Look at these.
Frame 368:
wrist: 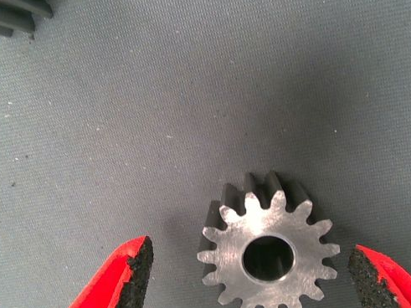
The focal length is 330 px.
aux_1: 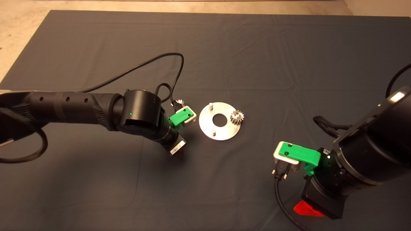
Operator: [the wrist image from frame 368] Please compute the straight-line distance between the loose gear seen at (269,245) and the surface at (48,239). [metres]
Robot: 0.083 m
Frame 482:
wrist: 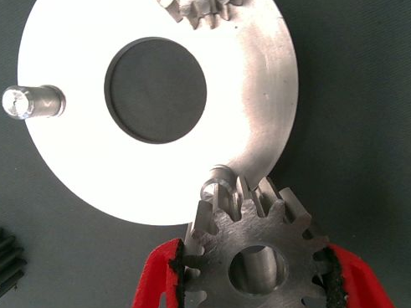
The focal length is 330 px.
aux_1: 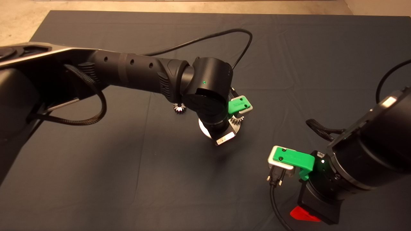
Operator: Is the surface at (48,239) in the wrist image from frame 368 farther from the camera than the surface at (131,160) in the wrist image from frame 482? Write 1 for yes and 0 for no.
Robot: 0
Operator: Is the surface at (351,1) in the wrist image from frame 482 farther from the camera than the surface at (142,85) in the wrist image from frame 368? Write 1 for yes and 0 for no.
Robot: 1
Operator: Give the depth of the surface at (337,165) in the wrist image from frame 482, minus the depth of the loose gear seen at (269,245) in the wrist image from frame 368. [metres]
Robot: 0.057 m
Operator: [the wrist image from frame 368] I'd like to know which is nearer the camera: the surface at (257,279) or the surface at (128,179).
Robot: The surface at (257,279)
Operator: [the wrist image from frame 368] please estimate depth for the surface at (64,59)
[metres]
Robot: 0.111 m
